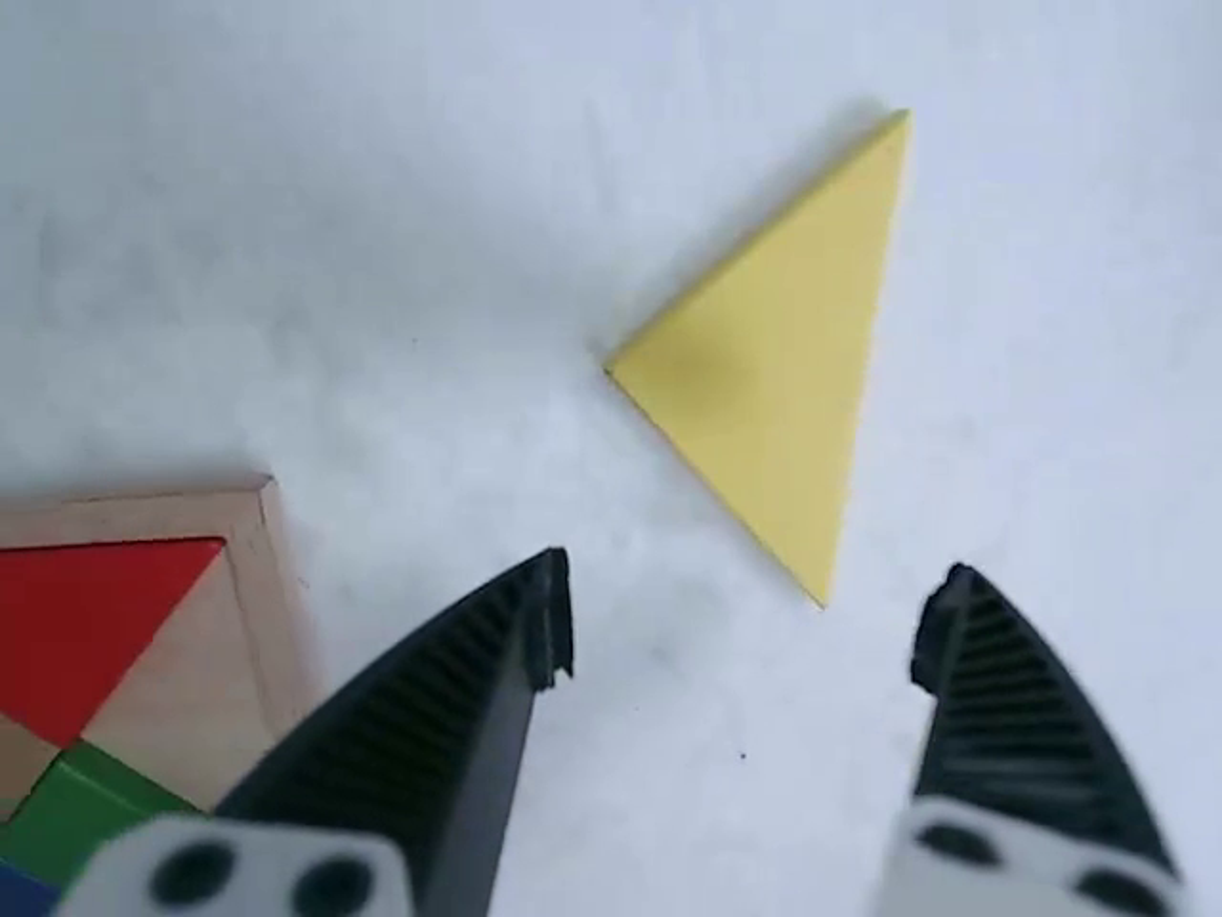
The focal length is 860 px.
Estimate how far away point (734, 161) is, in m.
0.156
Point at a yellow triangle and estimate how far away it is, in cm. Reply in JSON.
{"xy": [749, 371], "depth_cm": 16.8}
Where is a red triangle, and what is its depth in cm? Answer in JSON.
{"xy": [83, 610], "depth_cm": 18.1}
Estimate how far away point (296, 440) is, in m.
0.176
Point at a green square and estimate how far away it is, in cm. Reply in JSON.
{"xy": [90, 797], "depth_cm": 19.9}
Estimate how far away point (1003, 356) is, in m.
0.168
